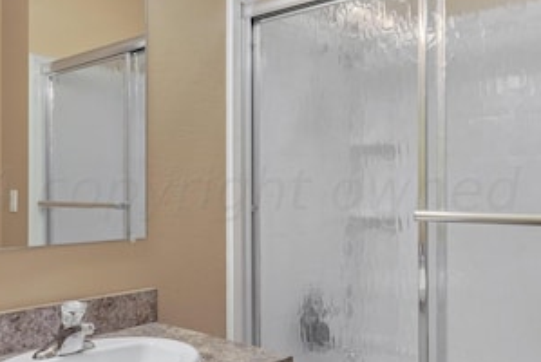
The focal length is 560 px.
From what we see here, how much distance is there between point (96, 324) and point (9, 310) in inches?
9.9

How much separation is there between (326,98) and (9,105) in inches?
42.5

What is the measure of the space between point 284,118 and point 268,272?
589mm

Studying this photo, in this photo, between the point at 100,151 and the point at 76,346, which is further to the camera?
the point at 100,151

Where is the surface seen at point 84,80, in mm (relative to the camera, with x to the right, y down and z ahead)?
(-530, -285, 1616)

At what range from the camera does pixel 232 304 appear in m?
2.06

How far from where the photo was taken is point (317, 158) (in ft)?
6.81

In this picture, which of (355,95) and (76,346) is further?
(355,95)

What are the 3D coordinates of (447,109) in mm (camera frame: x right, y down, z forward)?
(554, -221, 1743)

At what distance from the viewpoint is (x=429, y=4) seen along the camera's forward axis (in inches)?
68.1

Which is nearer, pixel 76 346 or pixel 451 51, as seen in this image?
pixel 76 346

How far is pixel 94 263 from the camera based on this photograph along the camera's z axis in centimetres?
163

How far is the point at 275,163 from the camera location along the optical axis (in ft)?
6.98

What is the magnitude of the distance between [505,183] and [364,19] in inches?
29.1

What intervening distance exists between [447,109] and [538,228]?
1.47 ft

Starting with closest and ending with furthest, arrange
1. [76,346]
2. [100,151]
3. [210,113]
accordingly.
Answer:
[76,346] < [100,151] < [210,113]

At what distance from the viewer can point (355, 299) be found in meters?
1.97

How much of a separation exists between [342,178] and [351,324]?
52 centimetres

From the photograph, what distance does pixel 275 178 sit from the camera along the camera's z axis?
2130 millimetres

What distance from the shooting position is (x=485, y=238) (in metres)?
1.73

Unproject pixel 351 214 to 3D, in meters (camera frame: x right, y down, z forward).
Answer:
(0.29, 0.12, 1.99)

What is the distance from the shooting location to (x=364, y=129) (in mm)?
1967

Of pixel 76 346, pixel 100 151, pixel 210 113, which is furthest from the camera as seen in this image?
pixel 210 113
